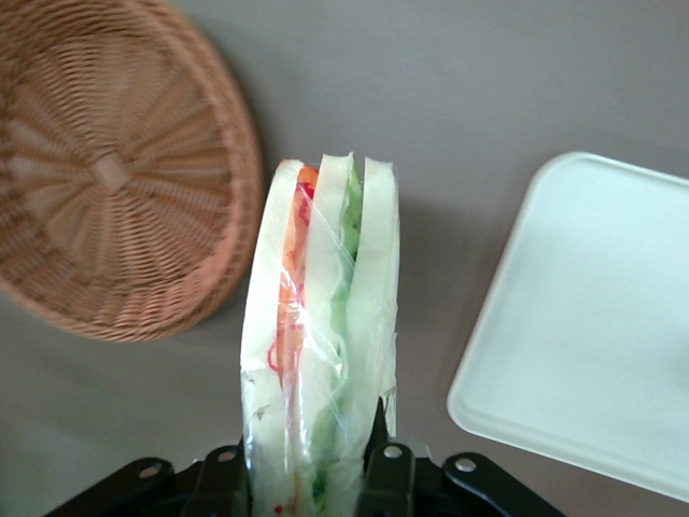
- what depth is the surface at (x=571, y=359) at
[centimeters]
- 36.3 centimeters
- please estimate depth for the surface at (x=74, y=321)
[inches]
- 15.0 inches
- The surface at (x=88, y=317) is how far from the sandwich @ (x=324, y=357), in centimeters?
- 35.4 centimeters
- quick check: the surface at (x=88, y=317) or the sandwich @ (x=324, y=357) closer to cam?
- the sandwich @ (x=324, y=357)
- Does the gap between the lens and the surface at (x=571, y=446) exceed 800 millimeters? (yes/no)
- no
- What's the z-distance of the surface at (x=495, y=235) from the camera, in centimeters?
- 34.5 centimeters
